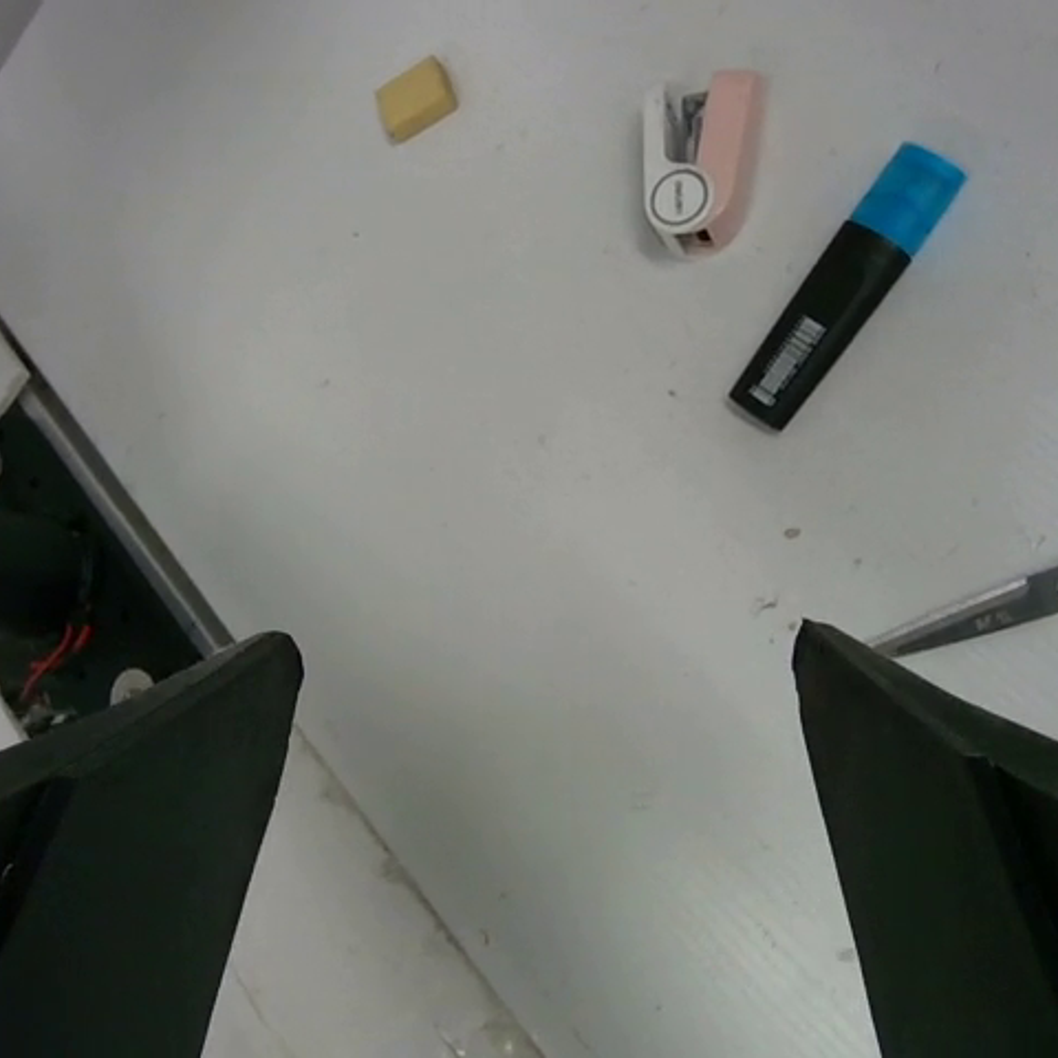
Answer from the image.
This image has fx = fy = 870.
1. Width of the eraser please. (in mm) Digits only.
35
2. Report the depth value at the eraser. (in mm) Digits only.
378
